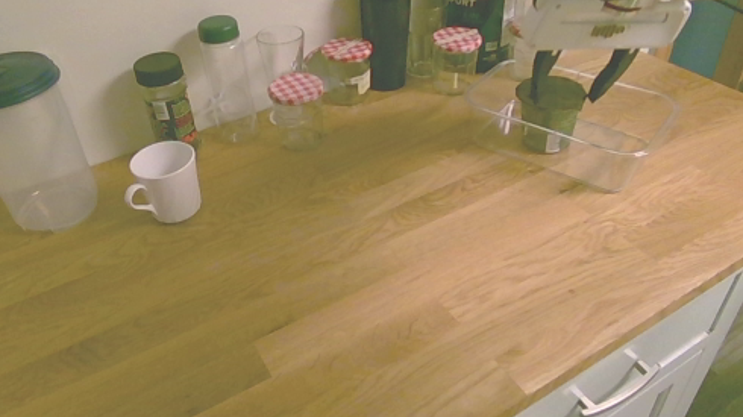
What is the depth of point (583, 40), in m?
0.718
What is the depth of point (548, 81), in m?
0.772
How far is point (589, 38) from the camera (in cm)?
71.8
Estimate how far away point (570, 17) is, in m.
0.693
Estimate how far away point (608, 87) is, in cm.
79.7
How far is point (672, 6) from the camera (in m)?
0.687
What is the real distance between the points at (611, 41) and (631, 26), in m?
0.027
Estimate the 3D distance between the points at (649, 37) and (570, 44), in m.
0.101
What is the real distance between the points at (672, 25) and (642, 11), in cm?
5.4
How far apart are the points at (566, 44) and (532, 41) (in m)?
0.045
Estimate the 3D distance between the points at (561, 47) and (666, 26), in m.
0.129
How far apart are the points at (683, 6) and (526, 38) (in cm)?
18.0
